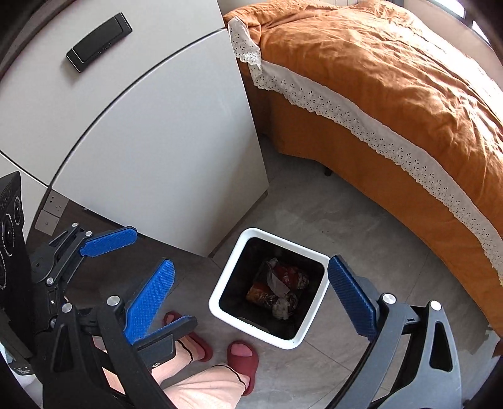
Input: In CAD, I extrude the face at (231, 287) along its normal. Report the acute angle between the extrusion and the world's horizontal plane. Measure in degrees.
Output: 1 degree
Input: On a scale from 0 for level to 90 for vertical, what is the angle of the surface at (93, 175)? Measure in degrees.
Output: 90 degrees
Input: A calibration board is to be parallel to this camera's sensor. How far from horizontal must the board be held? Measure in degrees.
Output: 25 degrees
